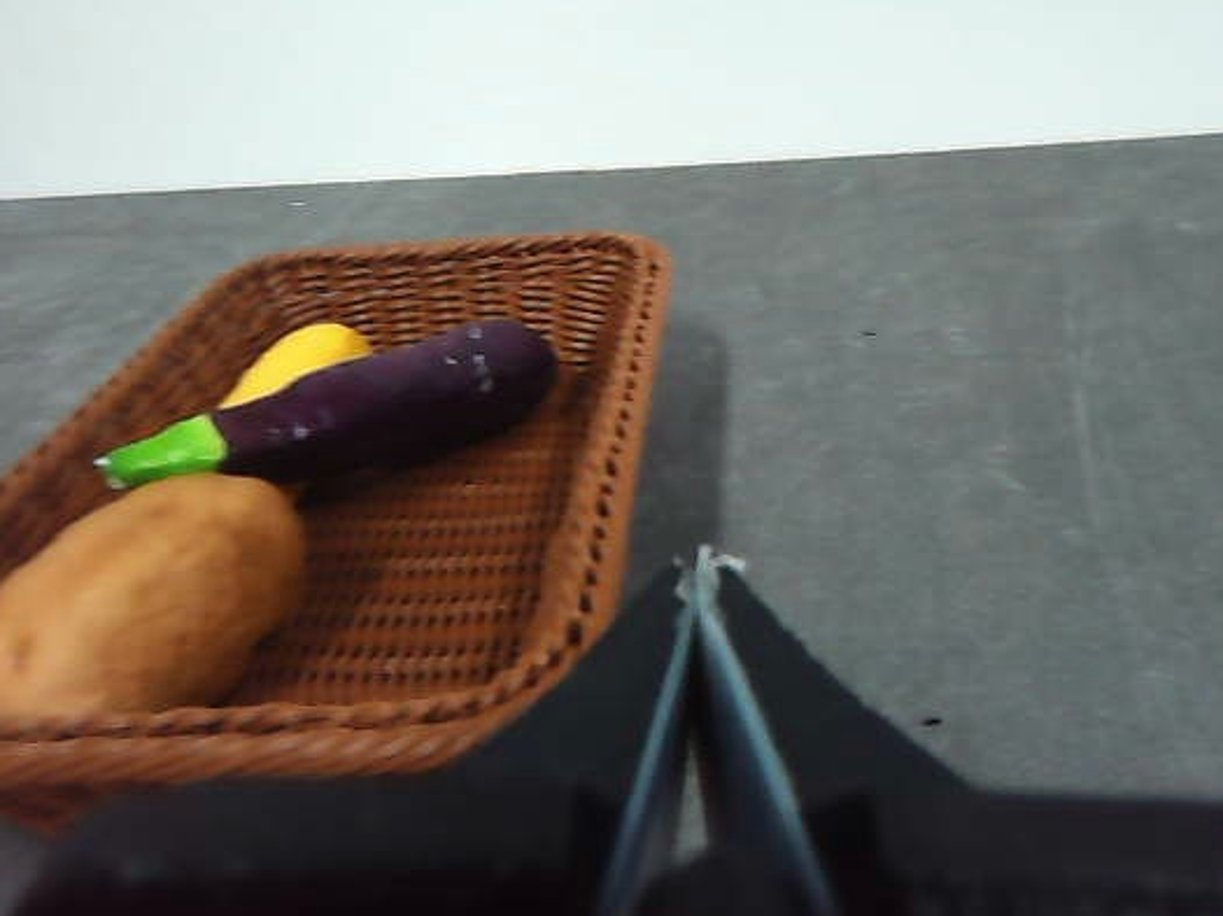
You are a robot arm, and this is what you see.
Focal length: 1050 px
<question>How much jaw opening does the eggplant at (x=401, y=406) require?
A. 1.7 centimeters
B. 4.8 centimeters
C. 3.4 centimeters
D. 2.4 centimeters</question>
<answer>C</answer>
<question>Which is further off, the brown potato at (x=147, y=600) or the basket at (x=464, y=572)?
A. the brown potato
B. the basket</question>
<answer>B</answer>
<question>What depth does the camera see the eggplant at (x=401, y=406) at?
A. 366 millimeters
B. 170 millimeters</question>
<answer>A</answer>
